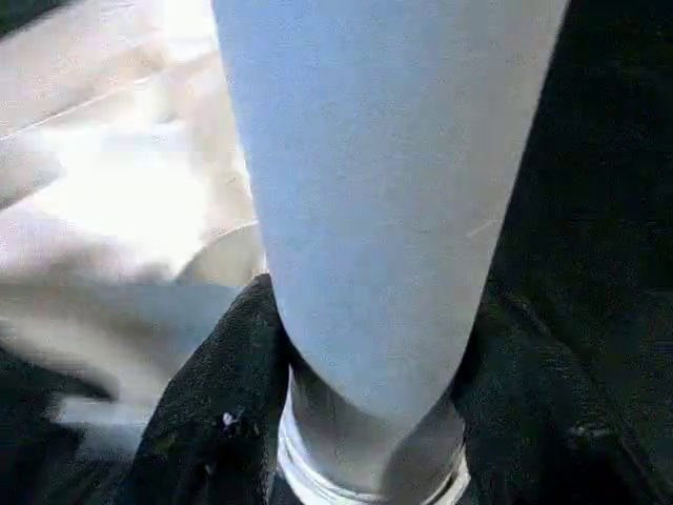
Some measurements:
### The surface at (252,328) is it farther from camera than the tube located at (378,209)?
Yes.

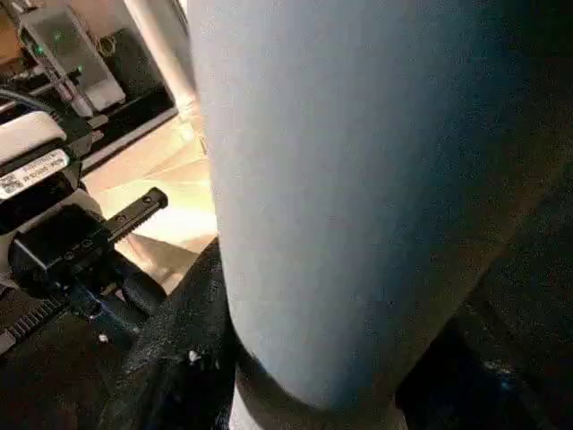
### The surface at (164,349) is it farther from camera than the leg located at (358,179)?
Yes.

